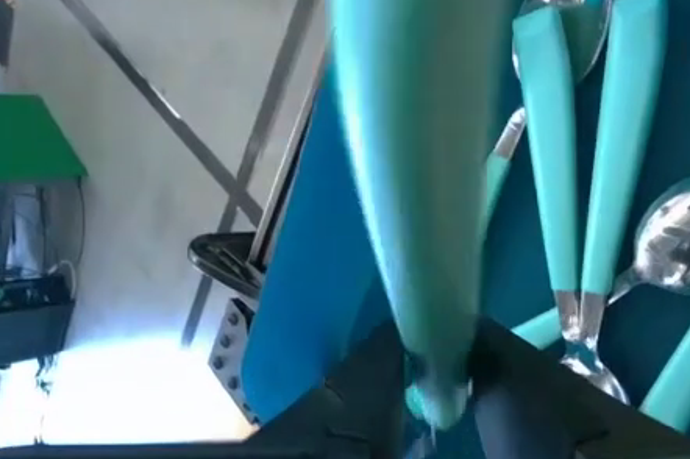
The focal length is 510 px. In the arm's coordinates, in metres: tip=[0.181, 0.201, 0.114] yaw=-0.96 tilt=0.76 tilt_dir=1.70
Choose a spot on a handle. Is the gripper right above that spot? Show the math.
Handle: at (433, 361)
Spot straight below the gripper: (602, 294)
Error right in the image ≈ 0.011 m (measured parallel to the ground, though from here the point appears left of the landing spot)
Error up in the image ≈ 0.000 m
Image right, in the arm's axes = (cos(yaw), sin(yaw)) = (cos(-0.96), sin(-0.96)) = (0.574, -0.819)
Image up, in the arm's axes = (-sin(yaw), cos(yaw)) = (0.819, 0.574)
Move = error right · image right + error up · image up = 0.011 · (0.574, -0.819) + 0.000 · (0.819, 0.574) = (0.006, -0.009) m
New position = tip + move = (0.181, 0.201) + (0.006, -0.009) = (0.187, 0.192) m
Length of the move = √(0.006² + (-0.009)²) = 0.011 m
Lined up (within 0.02 m)? 0.011 < 0.02, so yes
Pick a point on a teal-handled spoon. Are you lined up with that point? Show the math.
Teal-handled spoon: at (403, 150)
Spot straight below the gripper: (602, 294)
Error right in the image ≈ 0.024 m (measured parallel to the ground, though from here the point appears left of the landing spot)
Error up in the image ≈ 0.032 m
Image right, in the arm's axes = (cos(yaw), sin(yaw)) = (cos(-0.96), sin(-0.96)) = (0.574, -0.819)
Image up, in the arm's axes = (-sin(yaw), cos(yaw)) = (0.819, 0.574)
Move = error right · image right + error up · image up = 0.024 · (0.574, -0.819) + 0.032 · (0.819, 0.574) = (0.040, -0.001) m
New position = tip + move = (0.181, 0.201) + (0.040, -0.001) = (0.221, 0.200) m
Length of the move = √(0.040² + (-0.001)²) = 0.040 m
Lined up (within 0.02 m)? 0.040 ≥ 0.02, so no
